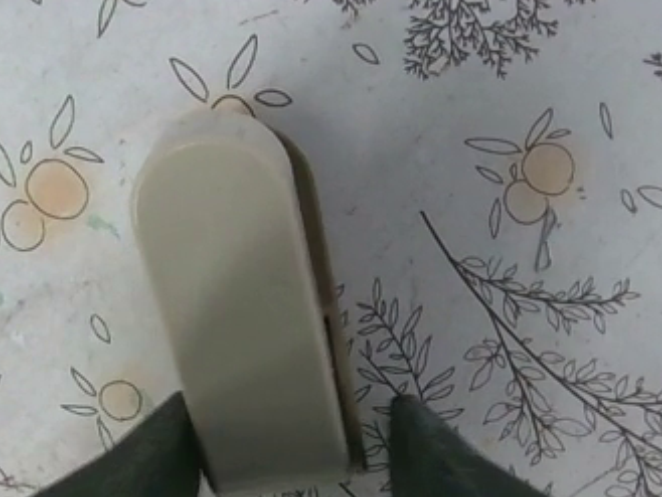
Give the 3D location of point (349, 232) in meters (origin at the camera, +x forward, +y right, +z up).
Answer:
(0.152, 0.003, 0.003)

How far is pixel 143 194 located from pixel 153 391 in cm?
6.2

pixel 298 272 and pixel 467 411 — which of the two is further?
pixel 467 411

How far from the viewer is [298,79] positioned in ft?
0.504

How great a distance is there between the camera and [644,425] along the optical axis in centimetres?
15.1

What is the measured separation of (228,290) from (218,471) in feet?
0.110

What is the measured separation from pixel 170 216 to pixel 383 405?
0.067 m

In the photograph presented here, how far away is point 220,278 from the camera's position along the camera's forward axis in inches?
4.16

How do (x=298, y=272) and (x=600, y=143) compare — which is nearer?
(x=298, y=272)

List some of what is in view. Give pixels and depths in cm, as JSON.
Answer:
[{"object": "stapler", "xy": [244, 284], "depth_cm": 10.6}]

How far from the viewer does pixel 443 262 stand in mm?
152

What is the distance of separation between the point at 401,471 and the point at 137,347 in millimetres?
60

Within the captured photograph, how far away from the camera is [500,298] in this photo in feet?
0.498

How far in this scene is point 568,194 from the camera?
0.153 meters

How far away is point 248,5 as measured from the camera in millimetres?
154

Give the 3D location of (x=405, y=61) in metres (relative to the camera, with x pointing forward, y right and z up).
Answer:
(0.154, 0.014, 0.035)

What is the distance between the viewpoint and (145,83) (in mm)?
154
